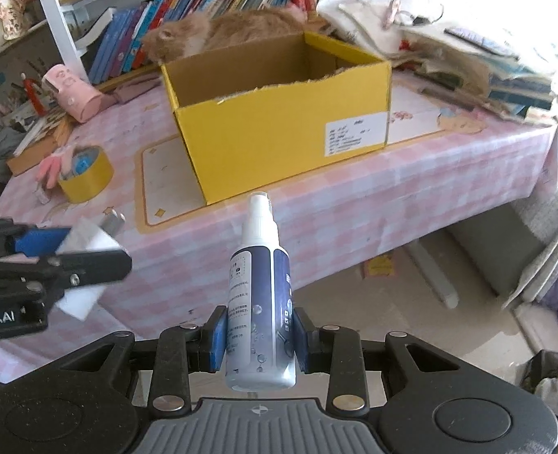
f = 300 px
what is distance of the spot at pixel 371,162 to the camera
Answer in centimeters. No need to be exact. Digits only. 36
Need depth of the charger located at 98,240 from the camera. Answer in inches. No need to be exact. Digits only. 6
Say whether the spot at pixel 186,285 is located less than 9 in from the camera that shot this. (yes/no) no
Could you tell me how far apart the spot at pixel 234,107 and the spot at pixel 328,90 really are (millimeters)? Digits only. 98
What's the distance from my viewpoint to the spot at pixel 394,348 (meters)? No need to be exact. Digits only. 0.08
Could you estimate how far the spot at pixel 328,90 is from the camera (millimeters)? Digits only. 288
